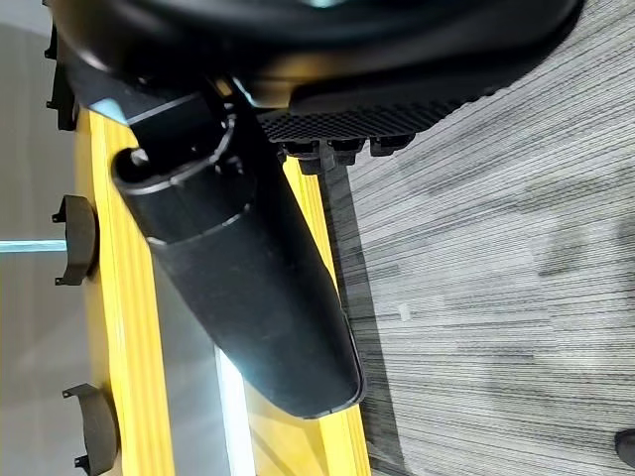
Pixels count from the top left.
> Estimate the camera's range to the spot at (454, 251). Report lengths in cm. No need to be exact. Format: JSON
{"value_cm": 69}
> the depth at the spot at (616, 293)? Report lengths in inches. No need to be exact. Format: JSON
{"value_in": 19}
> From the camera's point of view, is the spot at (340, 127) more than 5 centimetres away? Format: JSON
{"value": true}
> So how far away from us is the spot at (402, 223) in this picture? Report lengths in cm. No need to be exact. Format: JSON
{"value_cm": 78}
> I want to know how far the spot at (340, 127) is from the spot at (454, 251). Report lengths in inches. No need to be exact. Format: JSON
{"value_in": 27}
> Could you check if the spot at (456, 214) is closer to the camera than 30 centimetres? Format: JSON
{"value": false}
